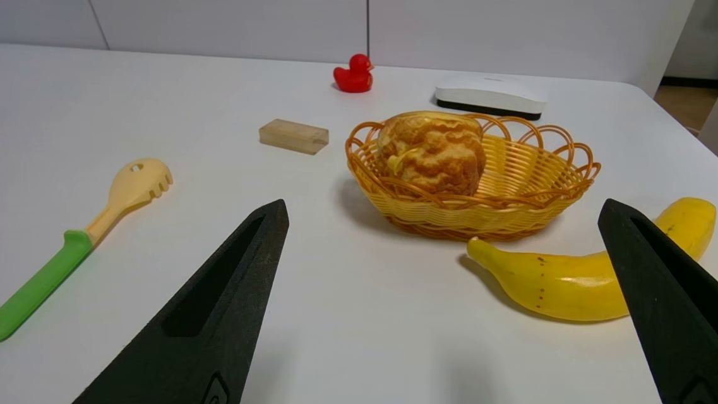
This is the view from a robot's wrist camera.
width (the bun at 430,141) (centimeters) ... 6.9
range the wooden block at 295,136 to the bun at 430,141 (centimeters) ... 19.1
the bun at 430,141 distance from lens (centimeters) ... 25.4
